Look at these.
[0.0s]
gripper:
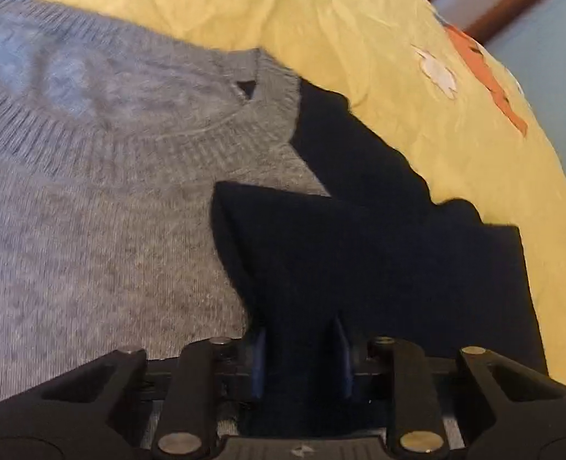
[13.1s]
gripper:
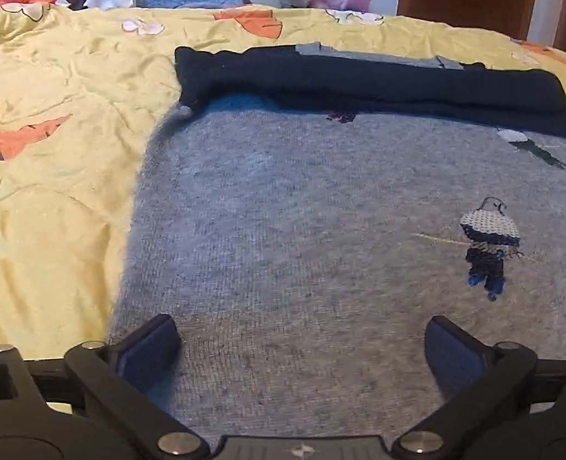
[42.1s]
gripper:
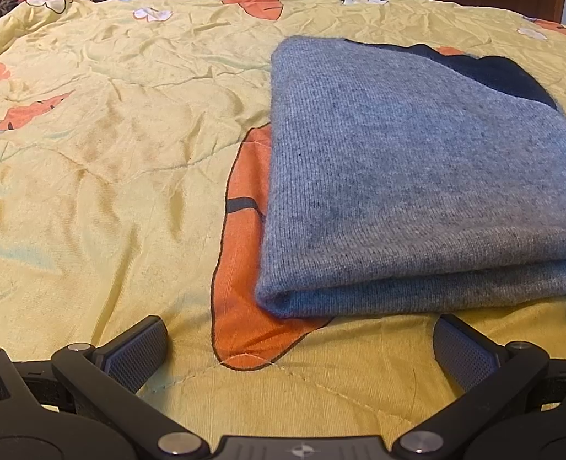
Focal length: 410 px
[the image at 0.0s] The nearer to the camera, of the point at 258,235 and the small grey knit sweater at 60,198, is the small grey knit sweater at 60,198.
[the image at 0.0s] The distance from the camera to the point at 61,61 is 6 inches.
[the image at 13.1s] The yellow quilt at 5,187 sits 8 inches from the camera.
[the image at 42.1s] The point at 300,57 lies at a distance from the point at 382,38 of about 10 inches.
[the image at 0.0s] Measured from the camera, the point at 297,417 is 5 inches away.
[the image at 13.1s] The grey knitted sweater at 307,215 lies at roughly 8 inches from the camera.
